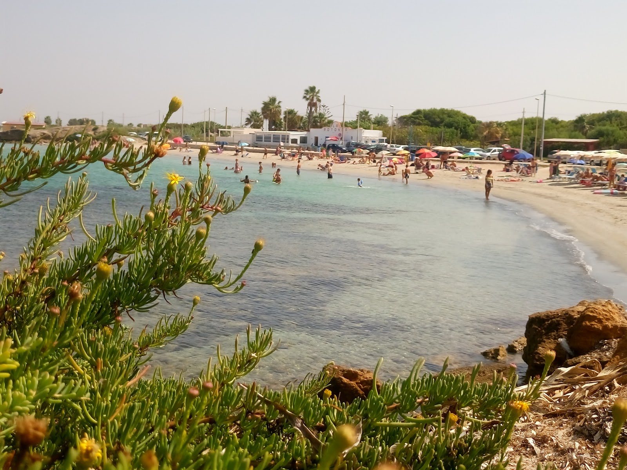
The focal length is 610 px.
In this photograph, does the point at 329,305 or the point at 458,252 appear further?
the point at 458,252

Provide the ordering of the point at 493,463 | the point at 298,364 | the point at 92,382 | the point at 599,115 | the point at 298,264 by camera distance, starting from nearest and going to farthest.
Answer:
the point at 92,382 → the point at 493,463 → the point at 298,364 → the point at 298,264 → the point at 599,115

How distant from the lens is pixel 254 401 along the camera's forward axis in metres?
1.77

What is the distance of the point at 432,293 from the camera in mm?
12008

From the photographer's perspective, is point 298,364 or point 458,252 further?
point 458,252

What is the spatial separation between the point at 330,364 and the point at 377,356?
19.8ft

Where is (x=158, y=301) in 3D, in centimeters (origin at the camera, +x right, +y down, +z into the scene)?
(-293, 125, 1158)

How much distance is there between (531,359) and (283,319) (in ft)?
15.1

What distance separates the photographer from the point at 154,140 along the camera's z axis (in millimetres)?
1998

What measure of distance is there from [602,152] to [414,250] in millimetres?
30922

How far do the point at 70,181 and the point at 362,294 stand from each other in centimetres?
983

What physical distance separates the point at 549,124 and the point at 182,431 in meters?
82.4

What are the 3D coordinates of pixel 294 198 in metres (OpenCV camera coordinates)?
(-1.06, -2.08, 34.94)

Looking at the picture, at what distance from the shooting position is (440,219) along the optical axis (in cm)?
2498

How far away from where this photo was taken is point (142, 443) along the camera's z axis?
1.24 meters

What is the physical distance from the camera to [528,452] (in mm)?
2750

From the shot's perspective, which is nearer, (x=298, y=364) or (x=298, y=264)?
(x=298, y=364)

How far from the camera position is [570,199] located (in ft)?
95.5

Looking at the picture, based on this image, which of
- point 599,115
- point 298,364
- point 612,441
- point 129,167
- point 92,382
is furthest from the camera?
point 599,115

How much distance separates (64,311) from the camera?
1.25 m

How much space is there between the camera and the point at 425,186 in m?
41.3

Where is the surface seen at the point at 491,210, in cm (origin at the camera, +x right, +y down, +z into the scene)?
(824, -115, 2836)

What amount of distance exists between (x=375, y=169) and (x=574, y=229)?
33103 mm
